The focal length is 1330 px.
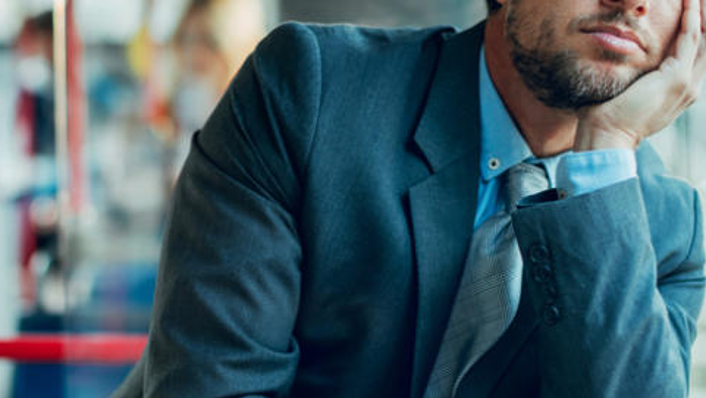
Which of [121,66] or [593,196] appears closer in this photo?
[593,196]

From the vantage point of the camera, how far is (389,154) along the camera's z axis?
1176mm

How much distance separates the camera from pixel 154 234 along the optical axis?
3.09m

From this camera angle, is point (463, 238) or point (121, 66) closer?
point (463, 238)

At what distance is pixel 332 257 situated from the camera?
1.15 meters

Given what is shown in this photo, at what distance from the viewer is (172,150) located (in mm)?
3388

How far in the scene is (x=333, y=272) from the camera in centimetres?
116

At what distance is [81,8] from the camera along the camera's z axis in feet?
9.70

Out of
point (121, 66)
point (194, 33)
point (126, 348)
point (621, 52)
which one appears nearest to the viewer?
point (621, 52)

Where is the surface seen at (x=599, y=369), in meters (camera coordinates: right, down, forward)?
(0.20, 0.14, 1.09)

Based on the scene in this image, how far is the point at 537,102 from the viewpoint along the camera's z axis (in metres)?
1.16

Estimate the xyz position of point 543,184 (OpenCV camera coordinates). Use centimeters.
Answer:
(16, -1, 115)

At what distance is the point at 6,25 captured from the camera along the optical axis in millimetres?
6975

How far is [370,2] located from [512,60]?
0.83m

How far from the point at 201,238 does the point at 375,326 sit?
0.17m

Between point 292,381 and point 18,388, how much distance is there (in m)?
1.64

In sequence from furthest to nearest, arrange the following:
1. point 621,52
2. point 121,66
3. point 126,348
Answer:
point 121,66 → point 126,348 → point 621,52

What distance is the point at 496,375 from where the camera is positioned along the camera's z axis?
3.83ft

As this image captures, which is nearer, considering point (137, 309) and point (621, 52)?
point (621, 52)

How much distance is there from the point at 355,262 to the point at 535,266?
165 mm

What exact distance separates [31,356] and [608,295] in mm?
1409

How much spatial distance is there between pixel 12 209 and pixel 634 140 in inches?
182

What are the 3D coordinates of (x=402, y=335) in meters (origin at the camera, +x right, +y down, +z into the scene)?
(0.04, 0.12, 1.16)
